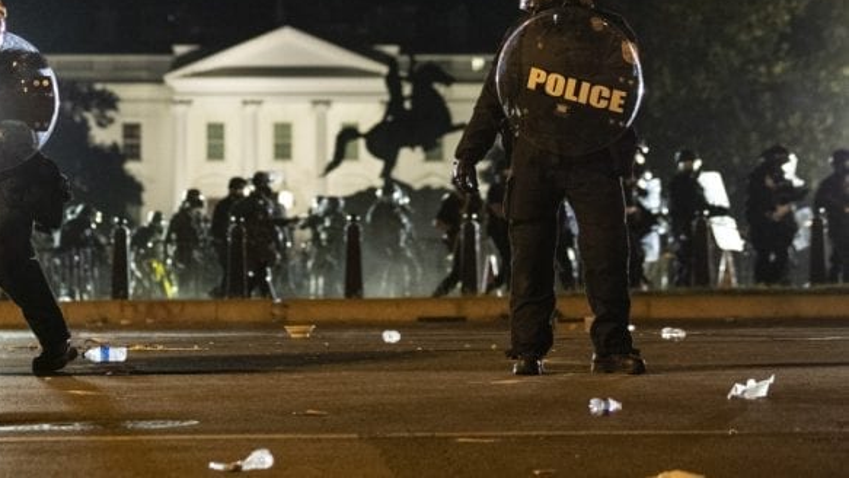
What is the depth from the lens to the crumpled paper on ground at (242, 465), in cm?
589.8
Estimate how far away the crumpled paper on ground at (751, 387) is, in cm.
762.9
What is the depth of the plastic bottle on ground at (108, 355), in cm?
1025.8
